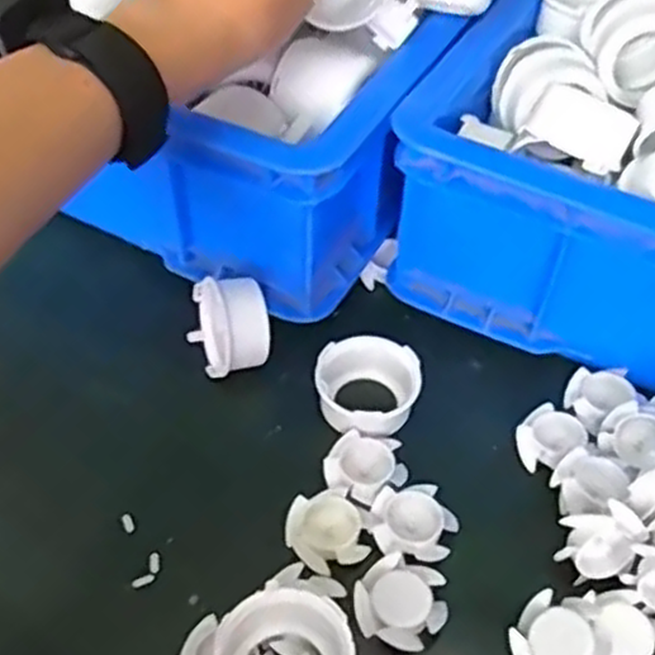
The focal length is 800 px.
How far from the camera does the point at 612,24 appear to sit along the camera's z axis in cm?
41.7

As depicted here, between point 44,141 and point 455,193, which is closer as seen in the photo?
point 44,141

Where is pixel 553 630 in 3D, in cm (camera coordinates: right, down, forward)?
(9.7, 13.1, 34.0)

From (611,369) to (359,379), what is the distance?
13.9 cm

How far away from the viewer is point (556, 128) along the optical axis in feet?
1.296

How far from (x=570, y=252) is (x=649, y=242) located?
3.8 cm

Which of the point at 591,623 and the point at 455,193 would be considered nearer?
the point at 591,623

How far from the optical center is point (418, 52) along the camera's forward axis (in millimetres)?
447

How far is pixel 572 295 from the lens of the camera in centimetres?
41.8

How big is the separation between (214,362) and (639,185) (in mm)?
240

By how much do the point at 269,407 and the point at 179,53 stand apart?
0.185m

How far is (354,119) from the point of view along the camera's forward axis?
40.0cm

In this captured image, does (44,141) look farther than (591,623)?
No

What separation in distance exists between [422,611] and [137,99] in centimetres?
24.6

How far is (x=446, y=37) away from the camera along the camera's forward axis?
45.7 centimetres

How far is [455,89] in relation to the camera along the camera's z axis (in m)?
0.431

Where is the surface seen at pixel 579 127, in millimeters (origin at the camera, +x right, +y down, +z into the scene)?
(125, -99, 397)

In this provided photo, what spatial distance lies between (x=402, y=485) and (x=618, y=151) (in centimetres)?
19.7

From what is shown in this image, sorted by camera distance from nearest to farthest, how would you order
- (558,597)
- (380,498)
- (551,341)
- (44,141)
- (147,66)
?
(44,141) < (147,66) < (558,597) < (380,498) < (551,341)

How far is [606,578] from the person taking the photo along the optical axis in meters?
0.363

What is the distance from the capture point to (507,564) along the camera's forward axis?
37.2 cm

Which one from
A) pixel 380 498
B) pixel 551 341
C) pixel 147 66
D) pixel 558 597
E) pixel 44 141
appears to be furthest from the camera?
pixel 551 341

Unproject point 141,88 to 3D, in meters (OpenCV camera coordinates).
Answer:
(-0.073, -0.093, 0.316)
